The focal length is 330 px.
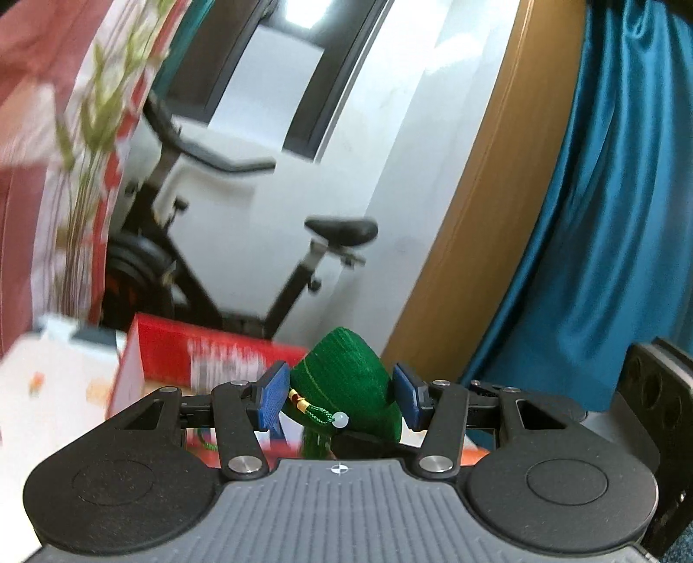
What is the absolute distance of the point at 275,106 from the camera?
3.904 ft

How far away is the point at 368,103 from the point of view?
116.3 centimetres

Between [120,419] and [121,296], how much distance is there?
1.021 meters

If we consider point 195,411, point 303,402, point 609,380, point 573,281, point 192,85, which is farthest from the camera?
point 192,85

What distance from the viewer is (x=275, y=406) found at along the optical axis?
10.9 cm

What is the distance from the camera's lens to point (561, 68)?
0.682m

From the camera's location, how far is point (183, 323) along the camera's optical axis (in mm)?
984

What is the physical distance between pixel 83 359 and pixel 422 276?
0.837 m

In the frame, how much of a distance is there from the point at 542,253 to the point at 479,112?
469mm

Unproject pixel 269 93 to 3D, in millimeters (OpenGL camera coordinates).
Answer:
(-301, 837, -1162)

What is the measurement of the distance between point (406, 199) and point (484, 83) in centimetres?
49.2

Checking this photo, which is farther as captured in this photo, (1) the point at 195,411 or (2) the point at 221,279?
(2) the point at 221,279

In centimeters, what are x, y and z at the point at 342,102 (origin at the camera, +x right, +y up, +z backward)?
(0.8, 75.6, -114.4)

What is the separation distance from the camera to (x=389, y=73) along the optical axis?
1129 mm

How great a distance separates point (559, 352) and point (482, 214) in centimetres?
42.7

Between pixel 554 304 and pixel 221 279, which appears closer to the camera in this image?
pixel 554 304

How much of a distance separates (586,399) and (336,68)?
4.917 ft

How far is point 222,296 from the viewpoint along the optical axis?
4.120 ft

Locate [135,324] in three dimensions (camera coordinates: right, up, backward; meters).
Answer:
(-0.301, -0.049, -0.405)

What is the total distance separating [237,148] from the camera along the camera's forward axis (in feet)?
3.609

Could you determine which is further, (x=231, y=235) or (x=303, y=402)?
(x=231, y=235)

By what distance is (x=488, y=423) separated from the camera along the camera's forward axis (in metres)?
0.088

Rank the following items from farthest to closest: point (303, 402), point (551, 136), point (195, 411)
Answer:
point (551, 136) → point (303, 402) → point (195, 411)
